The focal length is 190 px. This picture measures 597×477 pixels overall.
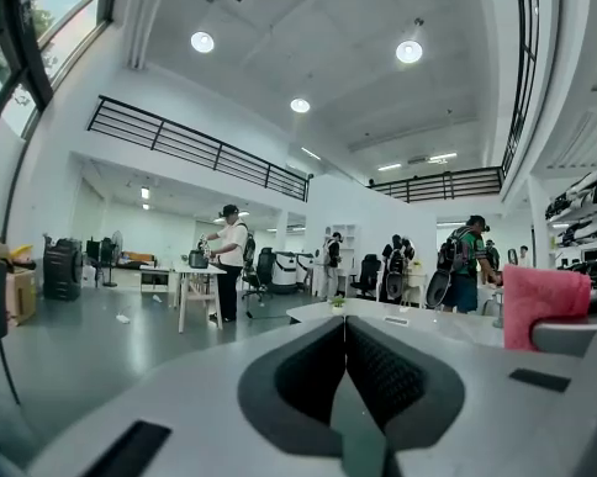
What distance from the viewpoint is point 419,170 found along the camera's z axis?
221.15 inches

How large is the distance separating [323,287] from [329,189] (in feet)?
9.282

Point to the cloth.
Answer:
[543, 306]

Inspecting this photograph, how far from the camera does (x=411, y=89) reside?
363.0 cm

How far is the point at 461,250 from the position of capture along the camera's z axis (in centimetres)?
166.6

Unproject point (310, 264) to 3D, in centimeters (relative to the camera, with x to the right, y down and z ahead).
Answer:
(32.0, 73.5, 526.9)

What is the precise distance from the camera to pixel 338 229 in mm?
4908

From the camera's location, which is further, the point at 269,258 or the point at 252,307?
the point at 269,258

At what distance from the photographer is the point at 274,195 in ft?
17.282

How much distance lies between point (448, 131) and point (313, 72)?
471.4 centimetres

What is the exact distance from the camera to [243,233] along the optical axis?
2.670m

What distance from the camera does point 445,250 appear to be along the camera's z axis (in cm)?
183.6

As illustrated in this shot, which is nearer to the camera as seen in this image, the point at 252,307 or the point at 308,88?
the point at 252,307

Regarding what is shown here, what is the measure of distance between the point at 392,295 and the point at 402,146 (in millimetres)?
5433

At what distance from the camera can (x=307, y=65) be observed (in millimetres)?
3791

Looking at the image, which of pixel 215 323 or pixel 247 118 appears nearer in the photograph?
pixel 215 323

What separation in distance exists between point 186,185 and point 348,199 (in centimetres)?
401.8

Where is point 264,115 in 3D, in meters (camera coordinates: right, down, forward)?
(-1.140, -3.595, 4.957)
